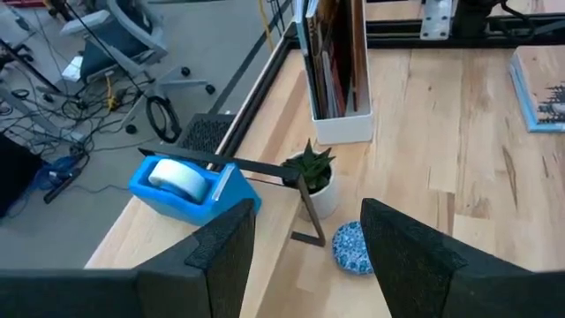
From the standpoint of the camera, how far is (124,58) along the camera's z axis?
1489mm

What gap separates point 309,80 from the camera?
42.1 cm

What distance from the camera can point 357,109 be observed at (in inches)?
19.52

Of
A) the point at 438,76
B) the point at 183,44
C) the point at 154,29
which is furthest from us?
the point at 183,44

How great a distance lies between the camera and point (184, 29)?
2778 millimetres

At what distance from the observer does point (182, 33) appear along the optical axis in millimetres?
2756

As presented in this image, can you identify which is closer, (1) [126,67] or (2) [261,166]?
(2) [261,166]

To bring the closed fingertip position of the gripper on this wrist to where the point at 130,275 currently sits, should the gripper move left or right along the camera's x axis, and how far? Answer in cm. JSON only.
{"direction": "left", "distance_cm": 2.9}

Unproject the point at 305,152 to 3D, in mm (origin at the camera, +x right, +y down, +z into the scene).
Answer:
(29, -13, 394)

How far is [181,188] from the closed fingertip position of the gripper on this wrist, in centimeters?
17.7

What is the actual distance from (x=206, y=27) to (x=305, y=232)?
2784 mm

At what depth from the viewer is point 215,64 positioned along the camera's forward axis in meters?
2.298

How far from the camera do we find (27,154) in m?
1.929

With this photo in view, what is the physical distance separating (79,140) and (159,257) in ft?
8.417

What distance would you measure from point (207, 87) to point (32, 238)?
4.719 ft

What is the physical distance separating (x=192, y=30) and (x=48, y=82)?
1.302m

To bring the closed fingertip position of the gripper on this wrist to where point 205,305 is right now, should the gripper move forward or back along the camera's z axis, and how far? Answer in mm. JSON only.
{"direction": "back", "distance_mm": 54}

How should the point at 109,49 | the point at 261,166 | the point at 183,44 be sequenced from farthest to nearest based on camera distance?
the point at 183,44, the point at 109,49, the point at 261,166

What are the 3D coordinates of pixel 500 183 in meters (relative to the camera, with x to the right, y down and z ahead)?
(0.293, 0.029, 0.383)

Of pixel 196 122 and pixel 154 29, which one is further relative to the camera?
pixel 154 29

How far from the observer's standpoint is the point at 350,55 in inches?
18.14

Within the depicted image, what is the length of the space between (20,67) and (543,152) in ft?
11.861

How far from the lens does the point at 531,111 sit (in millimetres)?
421

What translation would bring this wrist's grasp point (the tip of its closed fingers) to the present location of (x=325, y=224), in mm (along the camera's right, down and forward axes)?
(48, 71, 301)

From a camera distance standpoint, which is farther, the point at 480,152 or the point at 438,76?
the point at 438,76

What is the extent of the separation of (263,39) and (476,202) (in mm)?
2274

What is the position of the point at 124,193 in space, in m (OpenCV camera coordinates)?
(-0.963, 0.193, 1.712)
